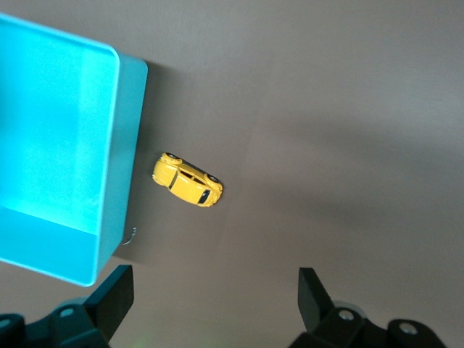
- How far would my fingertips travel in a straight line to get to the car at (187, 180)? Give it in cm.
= 24.5
